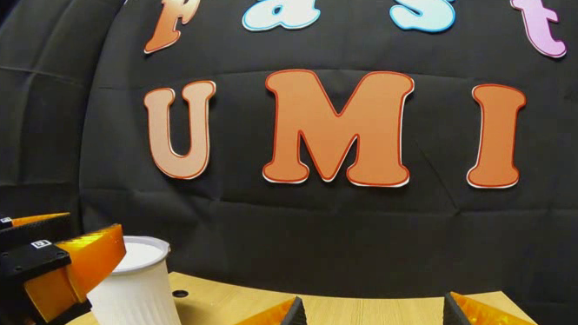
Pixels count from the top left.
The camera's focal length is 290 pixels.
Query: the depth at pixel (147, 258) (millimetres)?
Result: 456 mm
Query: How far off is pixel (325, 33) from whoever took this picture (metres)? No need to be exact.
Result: 0.61 m
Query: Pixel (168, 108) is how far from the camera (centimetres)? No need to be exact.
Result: 66 cm
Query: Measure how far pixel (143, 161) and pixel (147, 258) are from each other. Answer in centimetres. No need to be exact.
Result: 33 cm
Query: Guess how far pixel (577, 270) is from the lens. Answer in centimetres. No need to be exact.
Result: 42 cm
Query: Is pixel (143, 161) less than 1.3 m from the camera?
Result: yes
